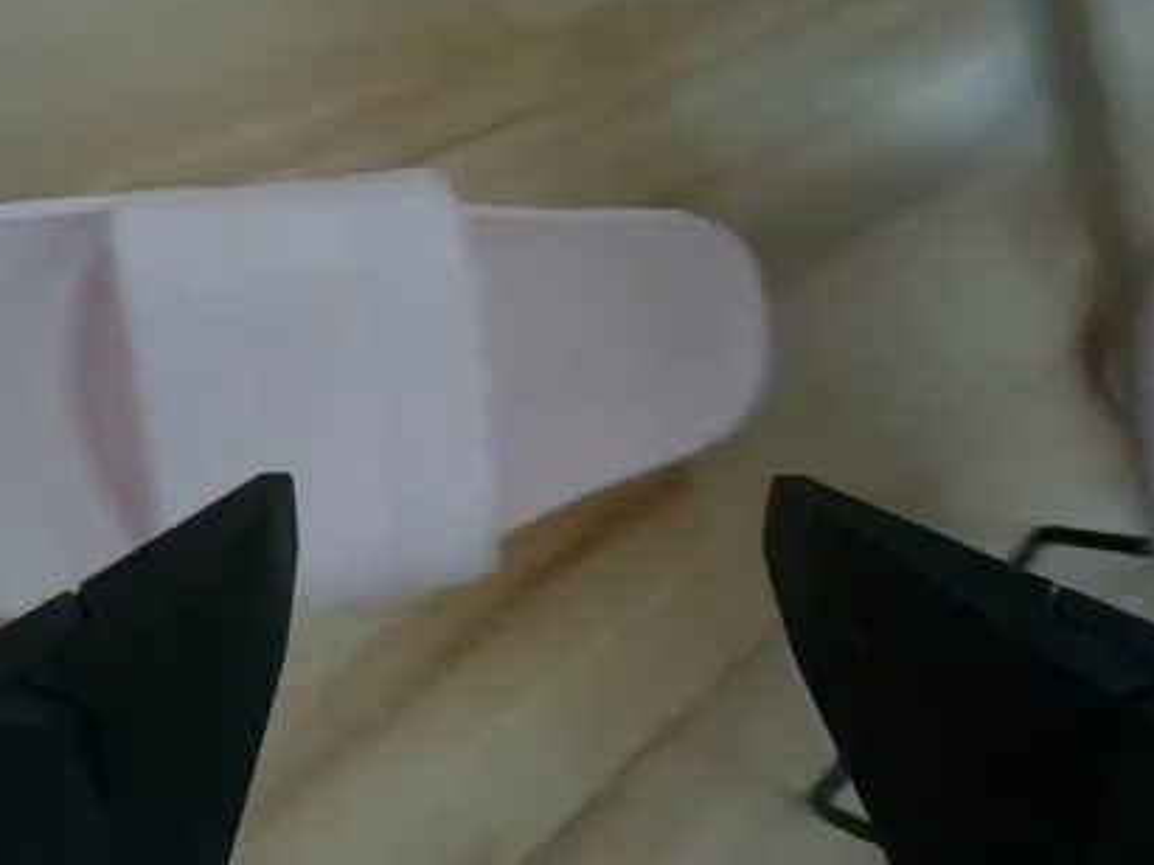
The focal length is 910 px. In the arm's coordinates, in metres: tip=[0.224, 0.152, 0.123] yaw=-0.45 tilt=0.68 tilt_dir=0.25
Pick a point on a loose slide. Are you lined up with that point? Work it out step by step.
Loose slide: pixel (296, 405)
Going straight down, the gripper lands at: (204, 475)
Offset right in the image ~ 0.002 m
Offset up in the image ~ 0.015 m
Image right, in the arm's axes = (cos(yaw), sin(yaw)) = (cos(-0.45), sin(-0.45)) = (0.900, -0.435)
Image up, in the arm's axes = (-sin(yaw), cos(yaw)) = (0.435, 0.900)
Move = offset right * image right + offset up * image up = 0.002 * (0.900, -0.435) + 0.015 * (0.435, 0.900) = (0.008, 0.013) m
Target = tip + move = (0.224, 0.152) + (0.008, 0.013) = (0.232, 0.165) m
Length of the move = sqrt(0.008**2 + 0.013**2) = 0.015 m
Lined up (within 0.02 m)? 0.015 < 0.02, so yes
